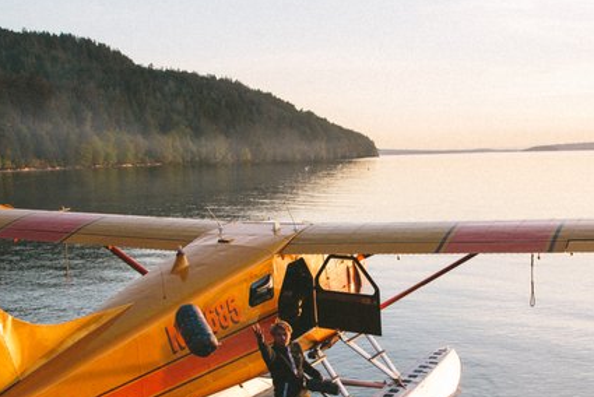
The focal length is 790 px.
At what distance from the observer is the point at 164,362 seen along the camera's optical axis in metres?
8.98

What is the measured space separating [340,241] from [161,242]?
11.6 ft

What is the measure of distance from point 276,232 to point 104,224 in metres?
4.19

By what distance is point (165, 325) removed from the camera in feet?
29.5

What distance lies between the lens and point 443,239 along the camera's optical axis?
431 inches

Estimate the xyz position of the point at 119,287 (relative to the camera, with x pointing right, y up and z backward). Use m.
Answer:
(-5.82, -2.98, -26.84)

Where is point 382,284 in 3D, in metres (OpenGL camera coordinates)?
(2.84, -2.87, -26.04)

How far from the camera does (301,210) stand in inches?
2404

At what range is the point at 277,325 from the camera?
29.7 feet

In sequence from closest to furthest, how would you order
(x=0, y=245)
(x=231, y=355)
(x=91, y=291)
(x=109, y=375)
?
(x=109, y=375) → (x=231, y=355) → (x=91, y=291) → (x=0, y=245)

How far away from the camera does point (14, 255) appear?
36658 mm

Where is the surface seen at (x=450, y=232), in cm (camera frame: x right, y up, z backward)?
(221, -49, -1117)

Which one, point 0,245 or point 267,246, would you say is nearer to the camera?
point 267,246

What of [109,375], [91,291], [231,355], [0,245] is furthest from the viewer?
[0,245]

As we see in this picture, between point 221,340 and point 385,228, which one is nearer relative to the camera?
point 221,340

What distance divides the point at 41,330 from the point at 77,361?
497 mm

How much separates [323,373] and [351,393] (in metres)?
0.77

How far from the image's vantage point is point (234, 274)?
32.6ft

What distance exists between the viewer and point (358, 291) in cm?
1218

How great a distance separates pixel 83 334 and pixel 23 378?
884 millimetres

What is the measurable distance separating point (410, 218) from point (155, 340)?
44838 millimetres

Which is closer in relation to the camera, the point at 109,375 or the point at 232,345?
the point at 109,375

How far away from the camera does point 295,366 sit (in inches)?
357
